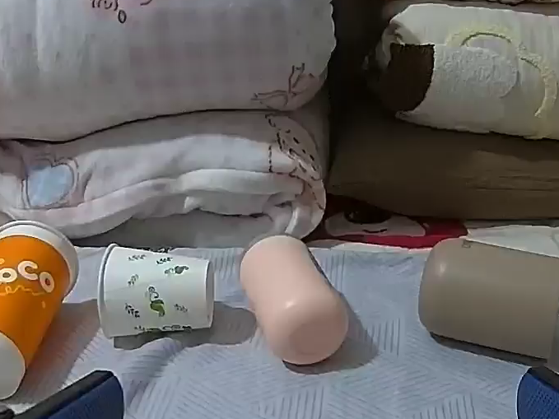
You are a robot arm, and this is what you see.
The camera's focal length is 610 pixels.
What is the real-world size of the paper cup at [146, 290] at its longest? 8.7 centimetres
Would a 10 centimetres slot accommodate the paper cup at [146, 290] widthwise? Yes
